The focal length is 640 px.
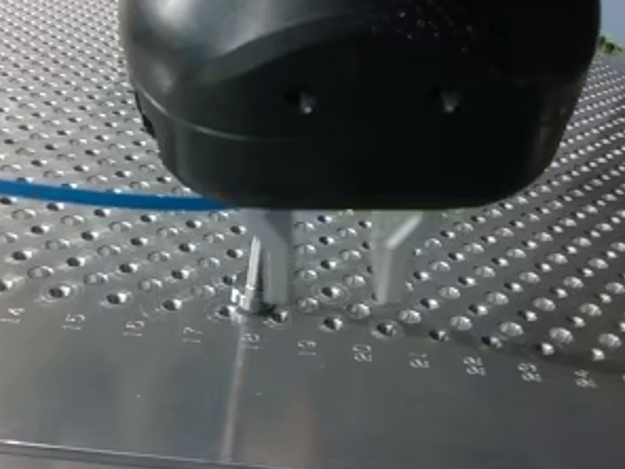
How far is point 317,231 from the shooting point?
296mm

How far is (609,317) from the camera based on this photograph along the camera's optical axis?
272mm

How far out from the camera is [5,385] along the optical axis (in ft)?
0.61

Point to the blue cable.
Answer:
[30, 189]

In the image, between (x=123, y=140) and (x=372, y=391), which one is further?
(x=123, y=140)

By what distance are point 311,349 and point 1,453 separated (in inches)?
3.99

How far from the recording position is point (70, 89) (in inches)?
15.86

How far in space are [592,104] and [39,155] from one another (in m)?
0.45

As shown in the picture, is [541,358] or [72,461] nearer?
[72,461]

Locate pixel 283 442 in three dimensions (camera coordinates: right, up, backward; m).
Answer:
(-0.008, -0.060, -0.185)

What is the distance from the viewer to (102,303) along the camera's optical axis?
0.23m

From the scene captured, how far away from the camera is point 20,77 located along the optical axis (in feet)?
1.33

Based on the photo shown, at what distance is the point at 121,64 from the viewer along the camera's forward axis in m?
0.46

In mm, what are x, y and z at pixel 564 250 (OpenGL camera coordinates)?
(122, -8, -318)

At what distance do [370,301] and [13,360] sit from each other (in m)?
0.13

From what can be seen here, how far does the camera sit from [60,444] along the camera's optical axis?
17.1 cm

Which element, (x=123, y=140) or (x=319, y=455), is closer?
(x=319, y=455)
